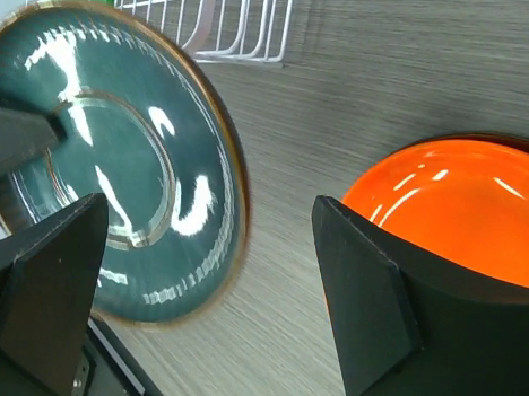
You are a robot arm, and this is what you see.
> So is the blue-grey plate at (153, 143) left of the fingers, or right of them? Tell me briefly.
I'm going with left.
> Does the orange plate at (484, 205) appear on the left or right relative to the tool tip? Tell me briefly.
Looks like right.
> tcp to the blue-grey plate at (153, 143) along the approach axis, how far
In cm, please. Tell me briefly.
Estimated 2.5 cm.
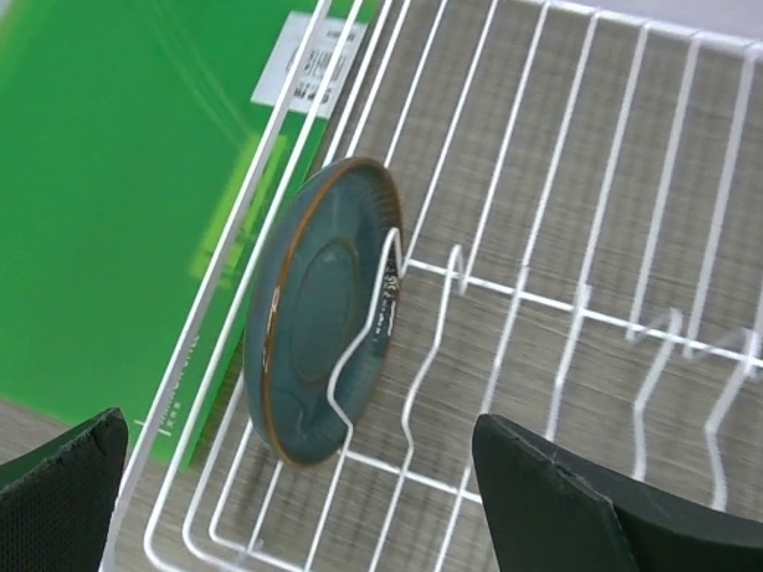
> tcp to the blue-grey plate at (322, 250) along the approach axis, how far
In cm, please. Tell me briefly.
Estimated 11.1 cm.
